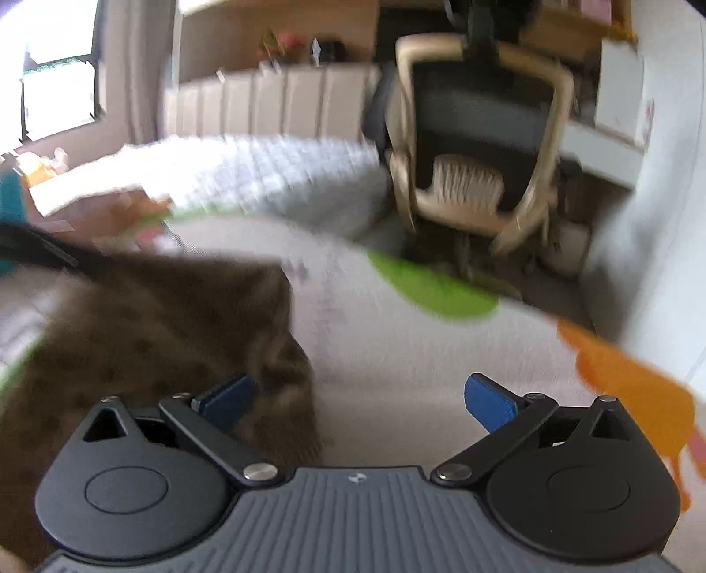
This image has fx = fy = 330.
Estimate the camera's range to pixel <236, 30>. Use a full sentence.
From the viewpoint of this photo, pixel <236, 30> is 149.1 centimeters away.
What's the z-distance of pixel <501, 113> from the camera? Use a full sentence.
In camera coordinates, pixel <501, 113> has a depth of 68.0 centimeters.
Looking at this photo, what's the depth of pixel <515, 258>? Use a full sentence.
From the lens, pixel <515, 258> is about 88.0 centimeters away.
I want to know how far pixel <511, 234> is from the camera. Use a full sentence.
Pixel <511, 234> sits 77.4 centimeters from the camera.
Range to pixel <421, 219>? Use a full sentence.
Measured from the camera, pixel <421, 219> is 91.8 centimeters away.
Quick check: how far is pixel <333, 94> from pixel <515, 258>? Use a full sentence.
A string stretched from pixel <333, 94> to pixel <515, 258> would measure 91.7 centimeters.
